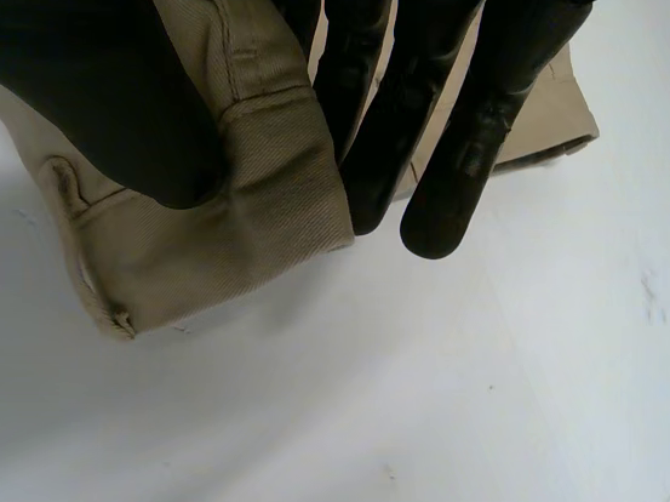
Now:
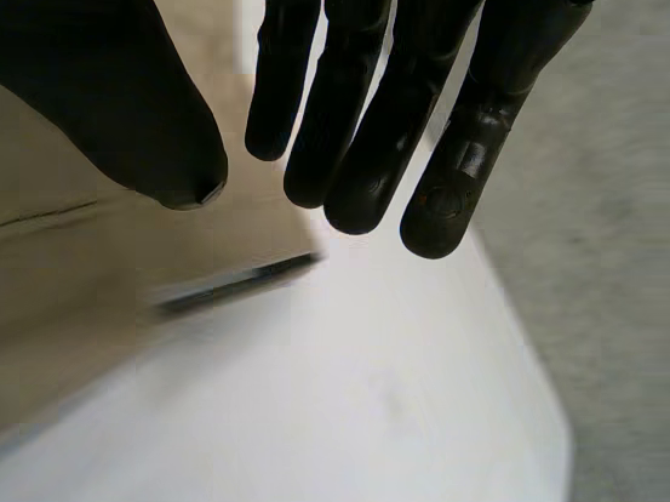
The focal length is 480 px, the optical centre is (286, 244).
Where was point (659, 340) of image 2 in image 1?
out of view
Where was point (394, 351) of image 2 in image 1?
[650, 243]
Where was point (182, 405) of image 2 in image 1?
[474, 246]
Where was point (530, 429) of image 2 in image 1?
out of view
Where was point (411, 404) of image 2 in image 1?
[665, 296]
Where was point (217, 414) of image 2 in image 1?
[499, 259]
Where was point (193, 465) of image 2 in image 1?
[482, 293]
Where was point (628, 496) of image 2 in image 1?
out of view
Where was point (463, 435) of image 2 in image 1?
out of view
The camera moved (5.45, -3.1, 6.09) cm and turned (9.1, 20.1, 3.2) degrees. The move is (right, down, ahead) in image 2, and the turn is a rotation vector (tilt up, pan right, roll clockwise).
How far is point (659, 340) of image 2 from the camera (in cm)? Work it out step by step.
Same point in image 1: out of view, so can't triangulate
Estimated depth ~ 56.3 cm
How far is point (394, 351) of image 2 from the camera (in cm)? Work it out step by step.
Same point in image 1: (650, 243)
Lens distortion: small
Without the rotation = (650, 243) rotated by (-9.1, -20.1, -3.2) degrees = (437, 301)
Shift in y = 301 - 351 = -50 px
Pixels from centre = 301 - 244 = 57 px
Depth = (focal length * move down - pixels from centre * move ahead) / shift = (480 * (-3.1) - 57 * 6.09) / (-50) = (-1488 - 347.13) / (-50) = -1835.13 / (-50) = 36.7 cm
